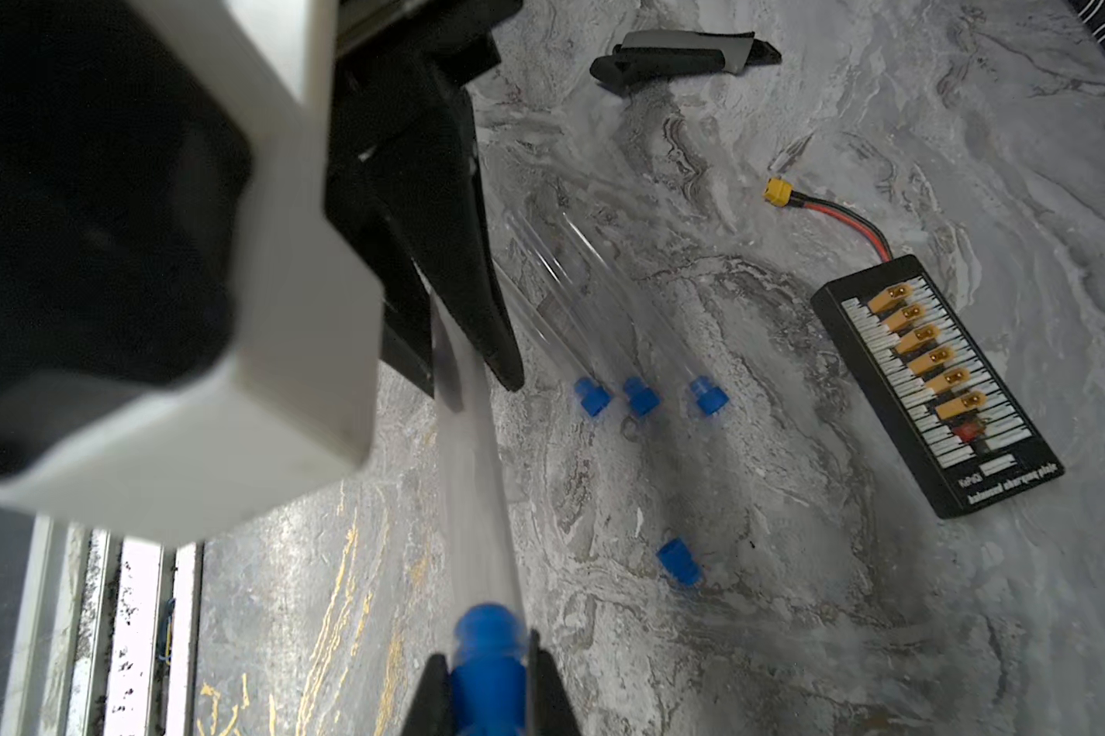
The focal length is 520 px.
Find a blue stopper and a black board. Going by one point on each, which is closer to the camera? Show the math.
Blue stopper: at (488, 699), depth: about 8.2 cm
Black board: at (933, 383), depth: about 30.8 cm
Comparison: 8.2 < 30.8
Answer: blue stopper
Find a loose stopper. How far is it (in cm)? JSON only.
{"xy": [678, 562], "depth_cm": 27.5}
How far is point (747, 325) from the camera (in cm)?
34.1
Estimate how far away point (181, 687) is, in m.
0.260
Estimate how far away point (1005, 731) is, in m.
0.263
